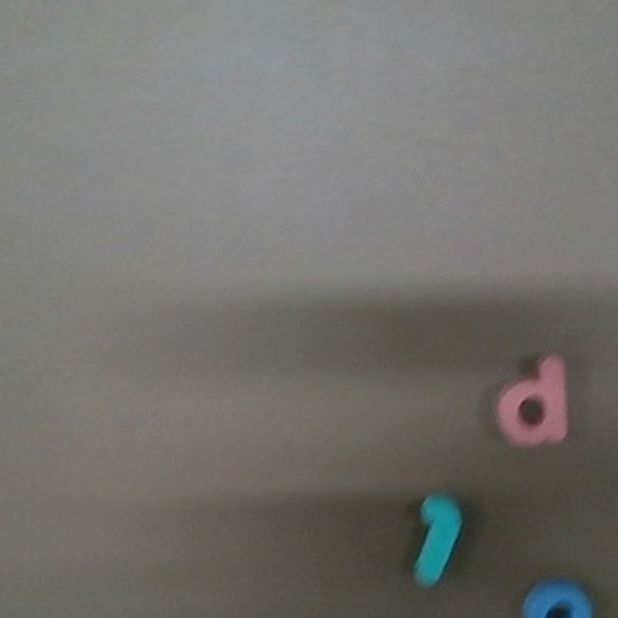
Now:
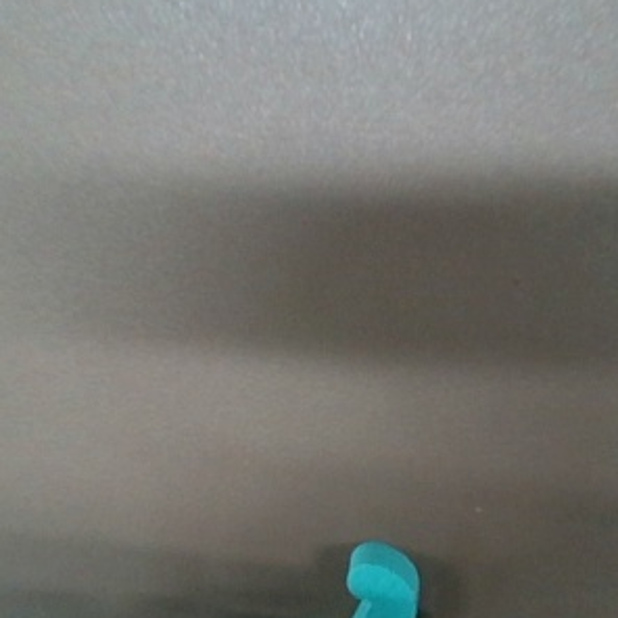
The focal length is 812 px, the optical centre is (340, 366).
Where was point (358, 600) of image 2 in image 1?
[428, 525]
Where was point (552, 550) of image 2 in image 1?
[518, 489]
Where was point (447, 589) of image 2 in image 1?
[470, 518]
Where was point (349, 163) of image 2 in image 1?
[401, 319]
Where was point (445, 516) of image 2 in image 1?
[464, 480]
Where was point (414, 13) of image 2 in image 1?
[423, 253]
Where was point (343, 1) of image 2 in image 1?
[391, 251]
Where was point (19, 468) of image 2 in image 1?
[249, 485]
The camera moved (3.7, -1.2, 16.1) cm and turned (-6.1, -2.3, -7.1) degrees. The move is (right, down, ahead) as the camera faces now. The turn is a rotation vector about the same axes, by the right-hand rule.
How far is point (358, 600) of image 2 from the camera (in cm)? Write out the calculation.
In image 1: (428, 525)
Lens distortion: small
Corrected for the turn = (428, 525) rotated by (6.1, 2.3, 7.1) degrees = (445, 449)
Shift in y = 449 - 600 = -151 px
Pixels from centre = 449 - 366 = 83 px
Depth = (focal length * move down - pixels from centre * move ahead) / shift = (812 * (-1.2) - 83 * 16.1) / (-151) = (-974.4 - 1336.3) / (-151) = -2310.7 / (-151) = 15.3 cm
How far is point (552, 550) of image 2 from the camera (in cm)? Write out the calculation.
In image 1: (518, 489)
Lens distortion: small
Corrected for the turn = (518, 489) rotated by (6.1, 2.3, 7.1) degrees = (539, 426)
Shift in y = 426 - 550 = -124 px
Pixels from centre = 426 - 366 = 60 px
Depth = (focal length * move down - pixels from centre * move ahead) / shift = (812 * (-1.2) - 60 * 16.1) / (-124) = (-974.4 - 966) / (-124) = -1940.4 / (-124) = 15.6 cm
